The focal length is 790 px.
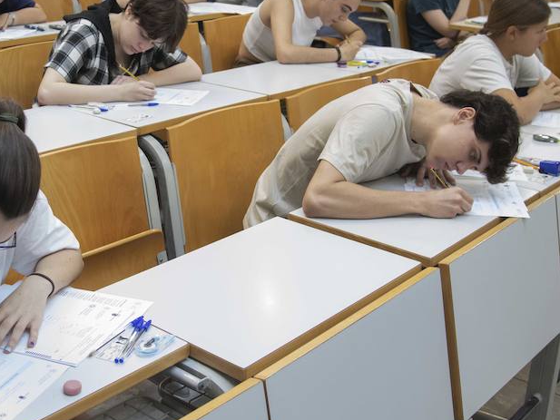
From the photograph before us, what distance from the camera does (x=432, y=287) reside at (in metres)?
1.67

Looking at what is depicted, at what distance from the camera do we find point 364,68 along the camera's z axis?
340 centimetres

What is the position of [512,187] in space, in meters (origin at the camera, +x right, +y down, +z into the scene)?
(0.61, -0.06, 2.17)

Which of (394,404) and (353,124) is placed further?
(353,124)

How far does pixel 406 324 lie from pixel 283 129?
1.23 m

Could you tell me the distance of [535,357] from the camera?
2319 millimetres

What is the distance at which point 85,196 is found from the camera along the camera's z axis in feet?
6.81

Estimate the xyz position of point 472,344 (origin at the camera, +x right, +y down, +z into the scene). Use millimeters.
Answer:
(406, 283, 1779)

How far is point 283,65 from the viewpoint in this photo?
3.44 meters

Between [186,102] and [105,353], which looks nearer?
[105,353]

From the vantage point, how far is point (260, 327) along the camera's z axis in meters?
1.42

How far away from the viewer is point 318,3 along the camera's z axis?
3465 millimetres

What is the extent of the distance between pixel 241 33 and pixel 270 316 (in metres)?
2.69

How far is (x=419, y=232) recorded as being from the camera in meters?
1.87

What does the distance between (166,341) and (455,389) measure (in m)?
0.70

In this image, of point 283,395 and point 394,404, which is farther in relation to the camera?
point 394,404

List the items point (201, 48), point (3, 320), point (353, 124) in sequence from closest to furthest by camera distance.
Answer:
1. point (3, 320)
2. point (353, 124)
3. point (201, 48)

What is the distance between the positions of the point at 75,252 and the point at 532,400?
4.82 ft

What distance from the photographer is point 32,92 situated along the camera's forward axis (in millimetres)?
3098

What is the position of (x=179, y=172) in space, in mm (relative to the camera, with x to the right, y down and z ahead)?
(-297, -110, 2314)

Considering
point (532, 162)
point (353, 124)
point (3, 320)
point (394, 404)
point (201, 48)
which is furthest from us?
point (201, 48)

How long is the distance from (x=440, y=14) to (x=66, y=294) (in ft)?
13.0

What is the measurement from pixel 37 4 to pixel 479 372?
2.91 metres
